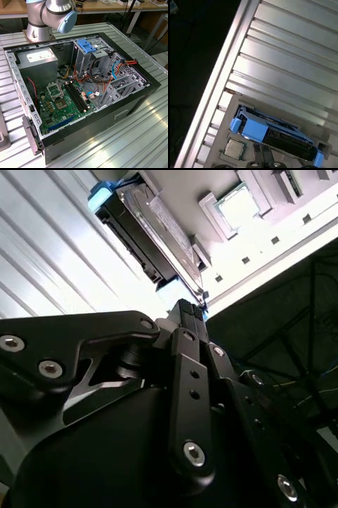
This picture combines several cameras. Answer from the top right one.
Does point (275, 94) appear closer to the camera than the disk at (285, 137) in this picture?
No

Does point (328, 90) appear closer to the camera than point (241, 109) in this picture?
No

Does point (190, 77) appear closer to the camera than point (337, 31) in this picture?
No

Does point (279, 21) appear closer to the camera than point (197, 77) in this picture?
Yes

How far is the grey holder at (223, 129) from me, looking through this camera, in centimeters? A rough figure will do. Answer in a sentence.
From the viewpoint of this photo, the grey holder at (223, 129) is 36 cm away.

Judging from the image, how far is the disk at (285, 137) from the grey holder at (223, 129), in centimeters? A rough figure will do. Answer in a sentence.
A string stretched from the disk at (285, 137) to the grey holder at (223, 129) would measure 17 cm.

